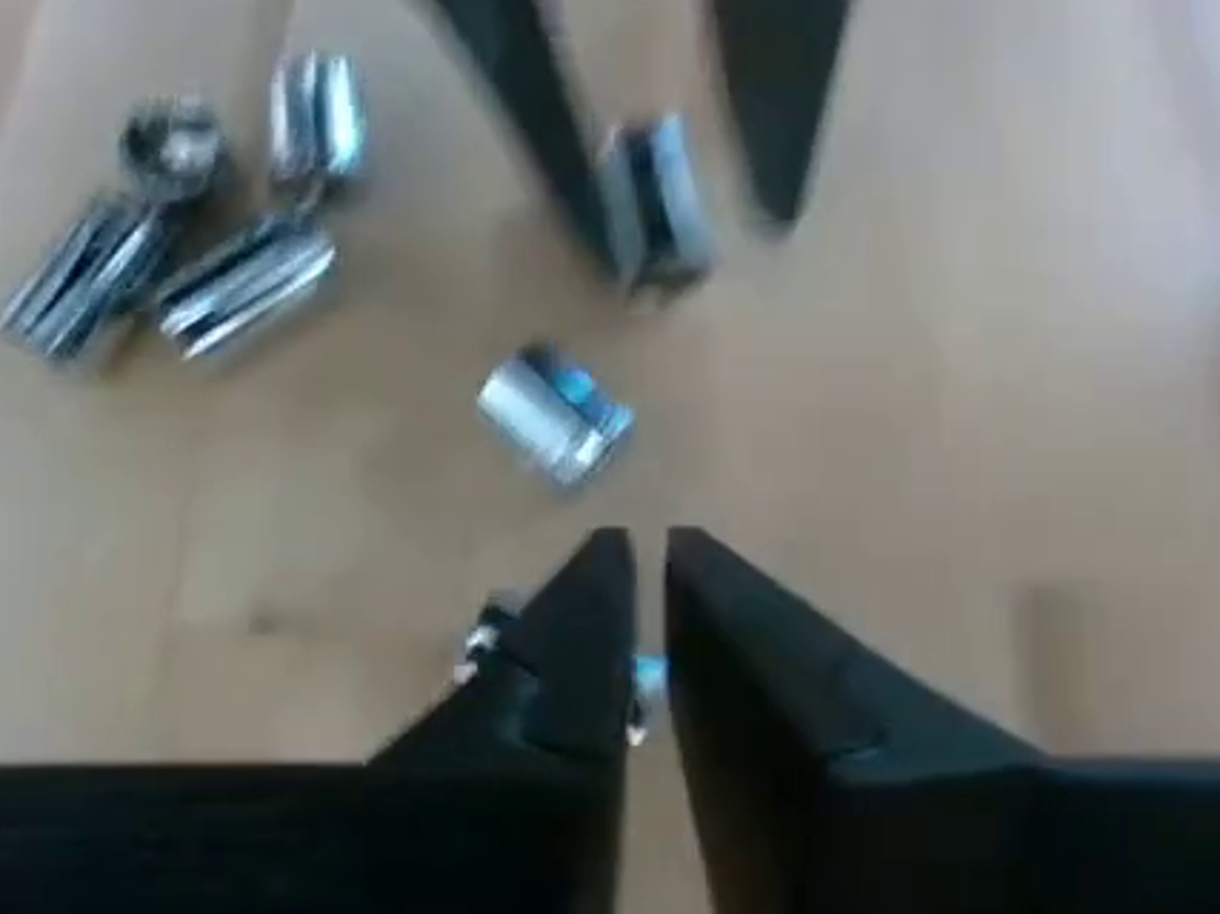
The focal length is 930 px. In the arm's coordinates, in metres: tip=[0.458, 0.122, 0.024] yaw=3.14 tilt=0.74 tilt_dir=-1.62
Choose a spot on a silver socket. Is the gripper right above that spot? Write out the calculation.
Silver socket: pixel (258, 281)
Going straight down, the gripper lands at: (645, 611)
Error right in the image ≈ -0.059 m
Error up in the image ≈ 0.046 m
Image right, in the arm's axes = (cos(yaw), sin(yaw)) = (cos(3.14), sin(3.14)) = (-1.000, 0.002)
Image up, in the arm's axes = (-sin(yaw), cos(yaw)) = (-0.002, -1.000)
Move = error right × image right + error up × image up = -0.059 × (-1.000, 0.002) + 0.046 × (-0.002, -1.000) = (0.059, -0.046) m
New position = tip + move = (0.458, 0.122) + (0.059, -0.046) = (0.517, 0.076) m
Distance to move = √(0.059² + (-0.046)²) = 0.075 m
Lined up (within 0.02 m)? 0.075 ≥ 0.02, so no
